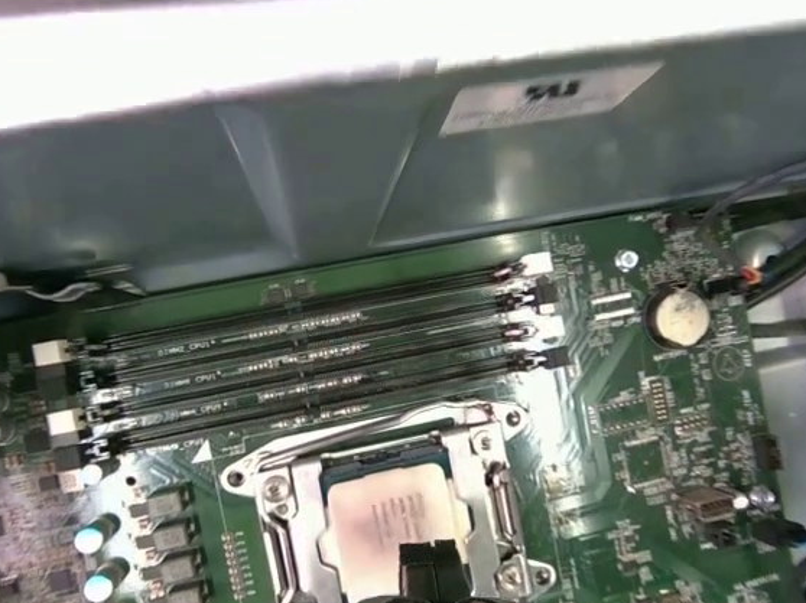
How far are the cpu cover @ (x=282, y=547) and the coin battery @ (x=675, y=315) from each other?
Answer: 15 cm.
What's the camera's distance to the coin battery?
Answer: 20 cm.
To grasp the coin battery, what opening width is needed?
Answer: 2 cm.
distance camera the cpu cover
Answer: 18 cm.
